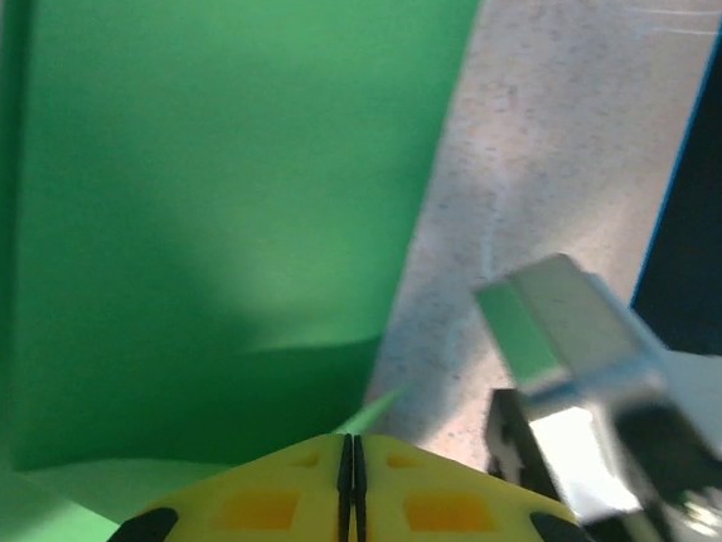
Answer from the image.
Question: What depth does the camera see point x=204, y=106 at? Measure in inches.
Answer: Looking through the camera, point x=204, y=106 is about 3.2 inches away.

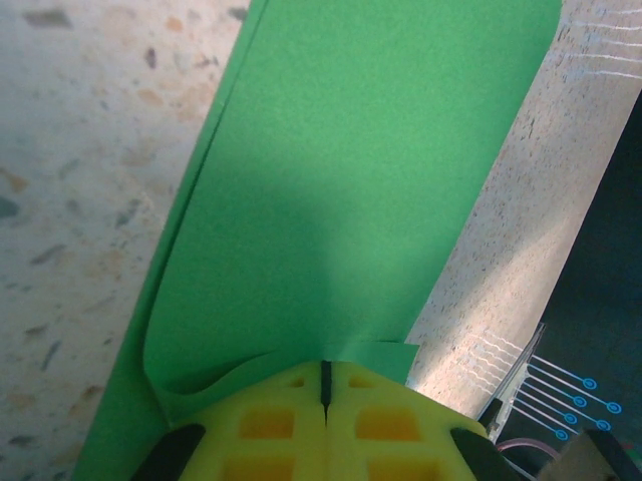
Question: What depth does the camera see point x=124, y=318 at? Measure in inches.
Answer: Looking through the camera, point x=124, y=318 is about 2.0 inches away.

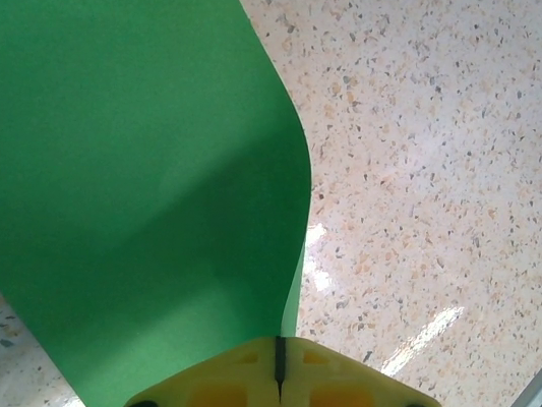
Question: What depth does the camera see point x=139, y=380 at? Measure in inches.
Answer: Looking through the camera, point x=139, y=380 is about 4.8 inches away.

